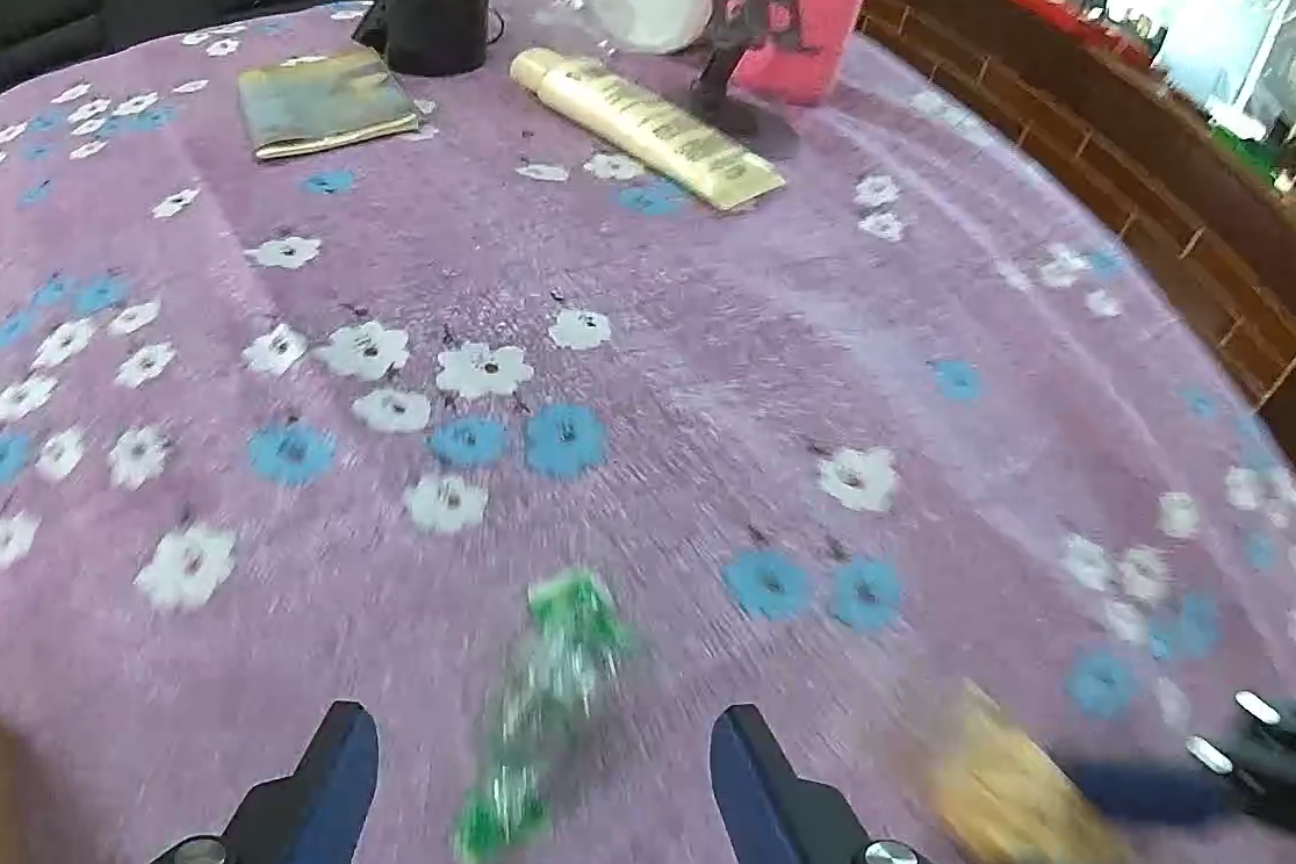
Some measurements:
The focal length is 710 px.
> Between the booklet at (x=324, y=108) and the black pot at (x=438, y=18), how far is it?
0.085 m
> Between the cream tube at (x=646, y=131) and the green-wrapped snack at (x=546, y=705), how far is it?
0.250 m
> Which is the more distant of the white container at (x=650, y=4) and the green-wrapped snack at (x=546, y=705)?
the white container
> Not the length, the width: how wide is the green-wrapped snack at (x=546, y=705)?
0.022 m
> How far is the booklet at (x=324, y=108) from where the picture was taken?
0.292 m
